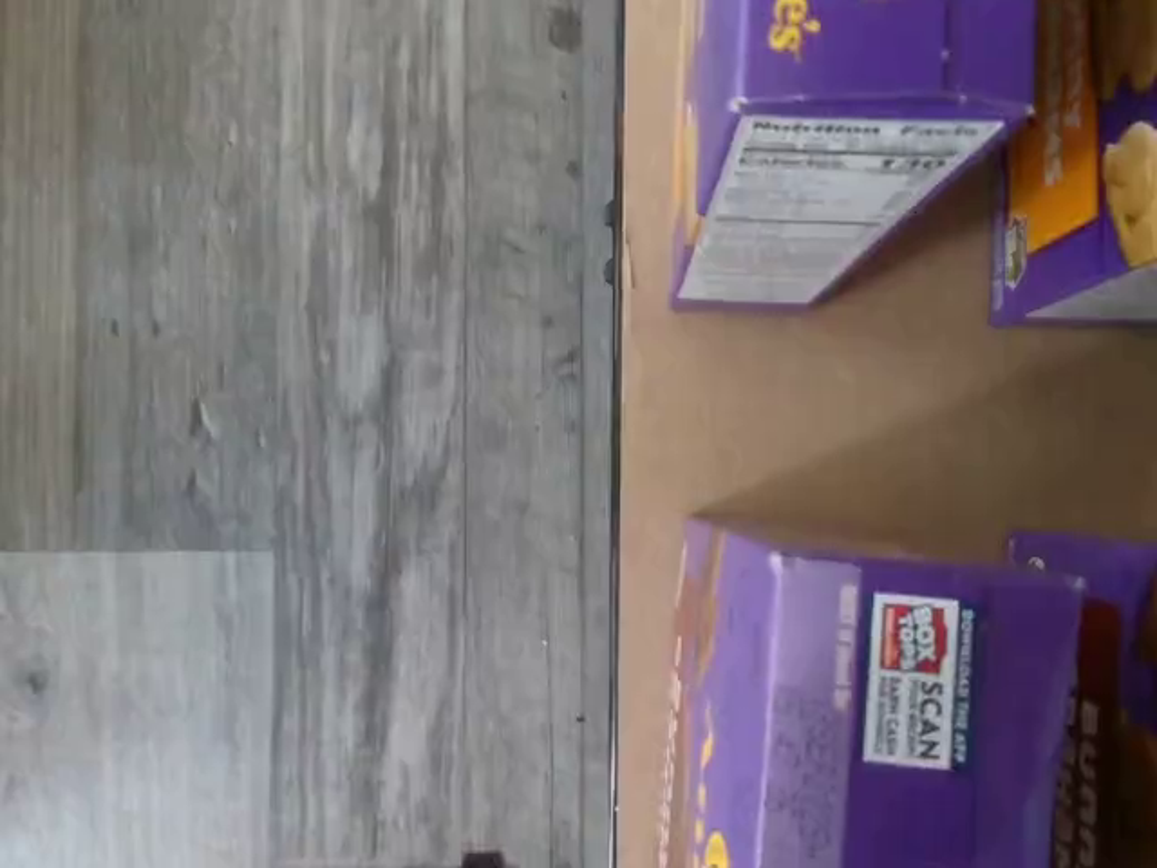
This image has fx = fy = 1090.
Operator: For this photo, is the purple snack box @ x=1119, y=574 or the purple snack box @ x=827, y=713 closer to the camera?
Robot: Looks like the purple snack box @ x=827, y=713.
